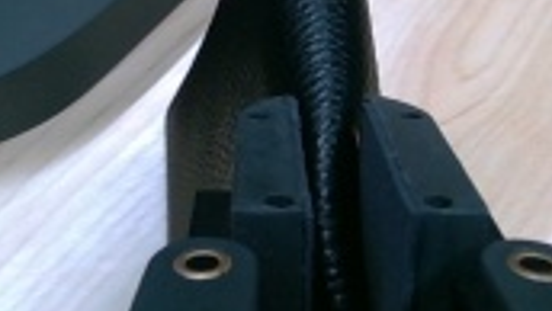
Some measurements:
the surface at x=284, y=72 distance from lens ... 133 mm
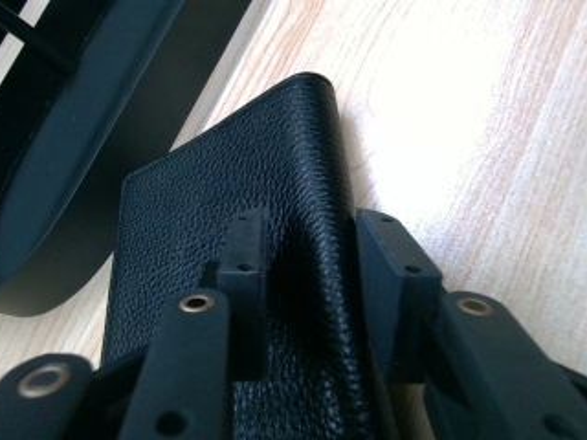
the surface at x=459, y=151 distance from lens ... 116 mm
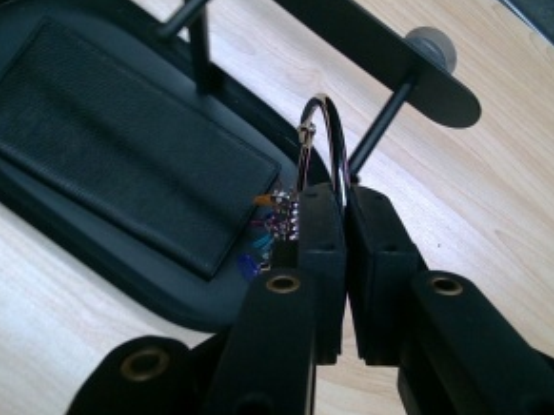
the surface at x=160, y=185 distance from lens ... 282 mm
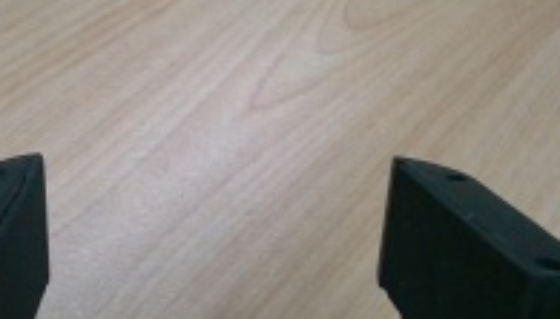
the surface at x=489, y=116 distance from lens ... 186 mm
